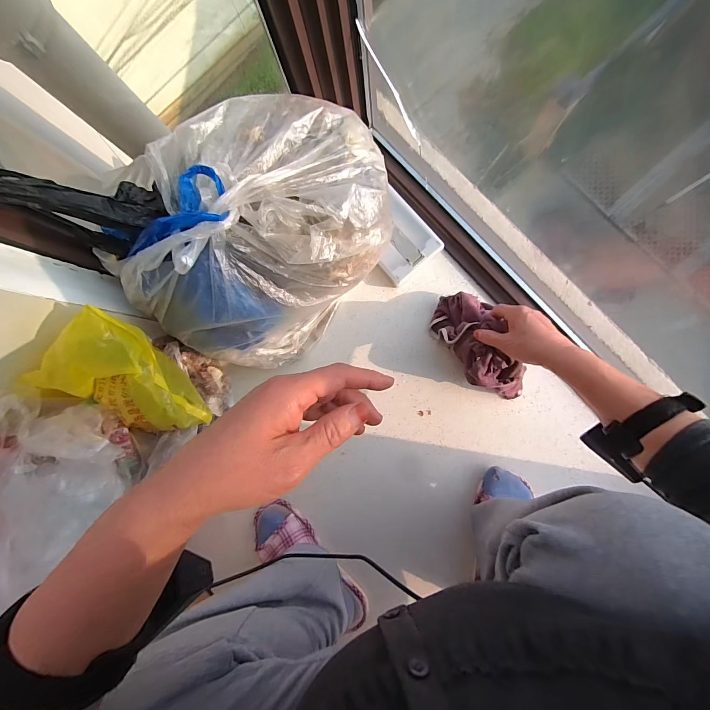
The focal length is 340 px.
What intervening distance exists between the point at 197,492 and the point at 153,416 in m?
0.35

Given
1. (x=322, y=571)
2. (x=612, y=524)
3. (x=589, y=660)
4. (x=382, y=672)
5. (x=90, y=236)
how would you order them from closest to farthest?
(x=589, y=660) < (x=382, y=672) < (x=612, y=524) < (x=90, y=236) < (x=322, y=571)

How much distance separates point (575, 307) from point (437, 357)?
26.0 cm

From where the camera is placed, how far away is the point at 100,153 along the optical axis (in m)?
1.00

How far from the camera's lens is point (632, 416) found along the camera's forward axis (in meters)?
0.35

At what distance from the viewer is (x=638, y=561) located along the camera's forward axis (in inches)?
8.67

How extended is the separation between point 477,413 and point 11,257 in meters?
0.68

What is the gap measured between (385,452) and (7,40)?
33.25 inches

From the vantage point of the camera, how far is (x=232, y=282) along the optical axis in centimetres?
42.4

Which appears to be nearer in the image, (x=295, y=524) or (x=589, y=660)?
(x=589, y=660)

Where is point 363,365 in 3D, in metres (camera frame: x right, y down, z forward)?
(0.015, 0.018, 0.621)

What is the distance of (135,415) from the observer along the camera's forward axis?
1.524 feet

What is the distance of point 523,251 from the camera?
610 mm

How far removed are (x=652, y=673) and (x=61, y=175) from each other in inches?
42.13

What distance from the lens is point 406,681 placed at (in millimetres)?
193

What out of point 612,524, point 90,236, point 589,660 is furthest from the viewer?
point 90,236

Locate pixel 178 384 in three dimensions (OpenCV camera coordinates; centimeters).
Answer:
(-28.0, 4.6, 53.6)

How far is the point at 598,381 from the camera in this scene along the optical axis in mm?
373

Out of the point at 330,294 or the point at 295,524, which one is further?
the point at 295,524

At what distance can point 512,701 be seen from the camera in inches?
6.69

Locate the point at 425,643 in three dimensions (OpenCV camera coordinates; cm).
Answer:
(4.6, 18.6, 21.8)

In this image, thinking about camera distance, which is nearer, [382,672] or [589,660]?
[589,660]

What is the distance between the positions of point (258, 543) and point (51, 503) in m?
0.32
